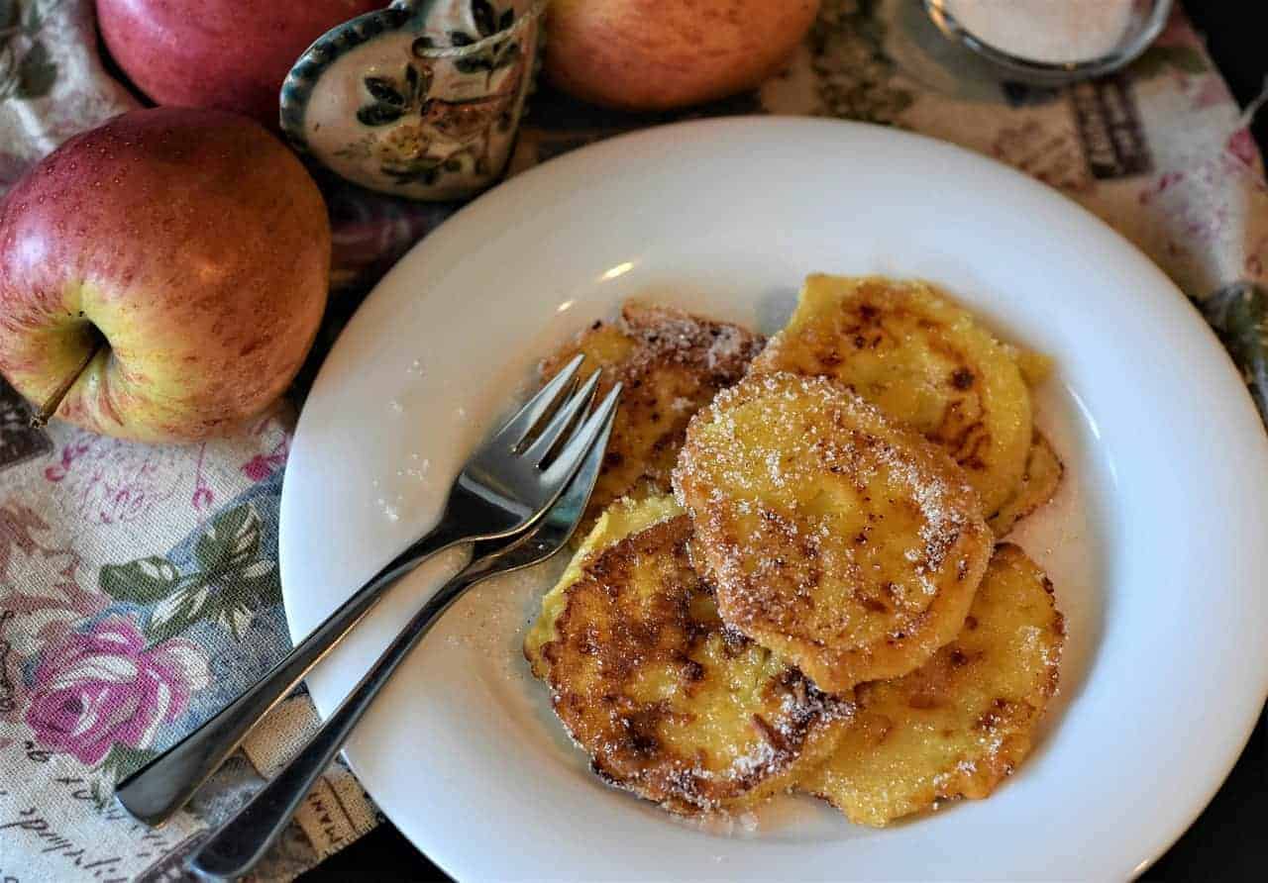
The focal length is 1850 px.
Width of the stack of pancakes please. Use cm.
The stack of pancakes measures 13.4 centimeters across.
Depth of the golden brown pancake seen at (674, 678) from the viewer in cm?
The range from the camera to the golden brown pancake seen at (674, 678) is 43.1 centimeters.
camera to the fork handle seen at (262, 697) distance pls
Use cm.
Measured from the camera, the fork handle seen at (262, 697) is 42.5 centimeters away.
